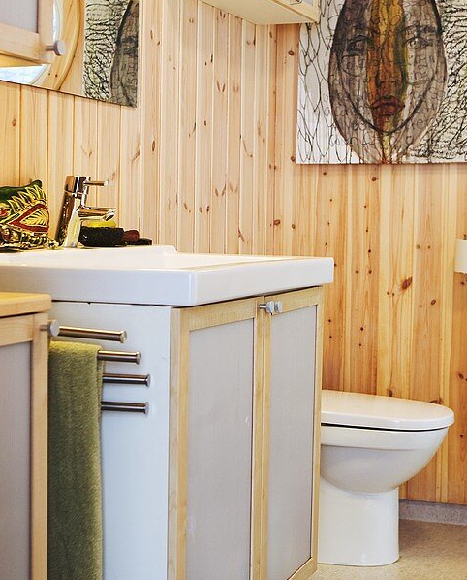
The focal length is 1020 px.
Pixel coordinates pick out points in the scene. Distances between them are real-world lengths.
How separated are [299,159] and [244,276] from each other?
165 centimetres

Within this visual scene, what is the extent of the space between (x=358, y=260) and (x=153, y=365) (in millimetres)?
1834

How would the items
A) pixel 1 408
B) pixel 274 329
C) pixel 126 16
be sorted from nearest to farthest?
pixel 1 408
pixel 274 329
pixel 126 16

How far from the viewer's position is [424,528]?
130 inches

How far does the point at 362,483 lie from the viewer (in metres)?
2.86

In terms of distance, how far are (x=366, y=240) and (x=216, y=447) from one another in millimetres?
1674

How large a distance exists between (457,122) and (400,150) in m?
0.20

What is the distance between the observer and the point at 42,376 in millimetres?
1574

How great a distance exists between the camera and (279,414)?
2.19 m

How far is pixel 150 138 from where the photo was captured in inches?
106

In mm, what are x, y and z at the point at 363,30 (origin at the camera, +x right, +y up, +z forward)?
(431, 857, 3355)

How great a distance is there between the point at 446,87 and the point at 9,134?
5.39 feet

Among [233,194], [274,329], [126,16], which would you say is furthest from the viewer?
[233,194]

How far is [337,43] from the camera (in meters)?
3.39

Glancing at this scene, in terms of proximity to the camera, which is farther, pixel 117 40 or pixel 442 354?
pixel 442 354

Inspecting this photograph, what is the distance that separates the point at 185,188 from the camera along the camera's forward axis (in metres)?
2.91

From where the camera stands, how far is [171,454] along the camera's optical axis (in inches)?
67.2

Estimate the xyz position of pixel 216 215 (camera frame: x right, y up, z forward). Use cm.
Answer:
(-5, 23, 312)

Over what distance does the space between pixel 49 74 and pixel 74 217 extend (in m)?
0.32

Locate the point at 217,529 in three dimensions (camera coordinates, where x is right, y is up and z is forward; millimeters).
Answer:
(-29, -438, 1896)

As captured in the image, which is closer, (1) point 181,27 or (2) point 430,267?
(1) point 181,27

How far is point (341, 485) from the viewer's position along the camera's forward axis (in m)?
2.89
